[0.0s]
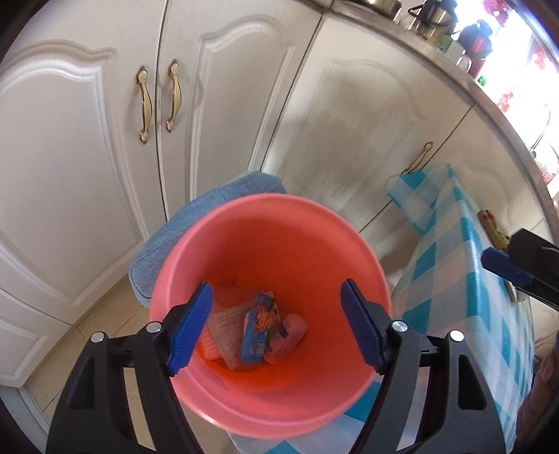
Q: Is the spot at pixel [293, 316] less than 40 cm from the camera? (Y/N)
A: Y
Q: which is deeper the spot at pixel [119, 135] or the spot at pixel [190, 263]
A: The spot at pixel [119, 135]
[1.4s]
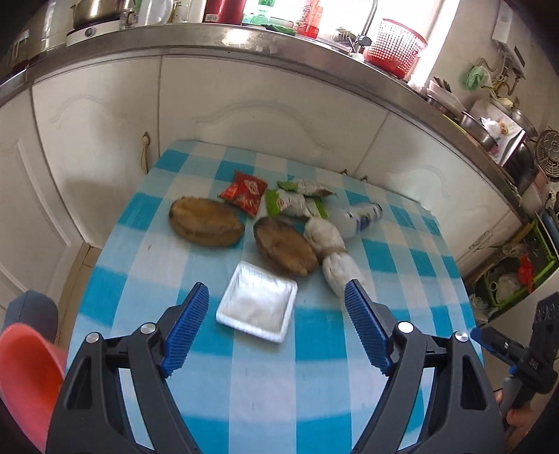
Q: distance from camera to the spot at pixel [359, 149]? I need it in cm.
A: 37.6 cm
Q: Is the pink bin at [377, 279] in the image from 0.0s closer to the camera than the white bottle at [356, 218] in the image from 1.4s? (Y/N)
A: Y
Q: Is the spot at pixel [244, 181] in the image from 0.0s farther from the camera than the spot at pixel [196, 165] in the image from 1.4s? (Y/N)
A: N
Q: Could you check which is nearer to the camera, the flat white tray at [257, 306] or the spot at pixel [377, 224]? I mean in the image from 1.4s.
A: The flat white tray at [257, 306]
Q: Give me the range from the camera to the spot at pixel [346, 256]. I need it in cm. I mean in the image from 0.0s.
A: 23.8 cm
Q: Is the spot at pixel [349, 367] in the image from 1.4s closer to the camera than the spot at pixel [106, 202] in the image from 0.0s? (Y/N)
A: Y
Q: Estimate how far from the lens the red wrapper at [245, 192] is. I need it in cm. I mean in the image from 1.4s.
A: 26.8 cm
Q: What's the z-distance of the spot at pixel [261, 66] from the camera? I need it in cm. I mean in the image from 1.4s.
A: 25.8 cm
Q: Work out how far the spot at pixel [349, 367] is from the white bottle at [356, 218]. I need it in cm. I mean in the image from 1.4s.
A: 17.8 cm
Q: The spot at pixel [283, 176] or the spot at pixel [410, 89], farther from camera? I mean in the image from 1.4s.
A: The spot at pixel [410, 89]
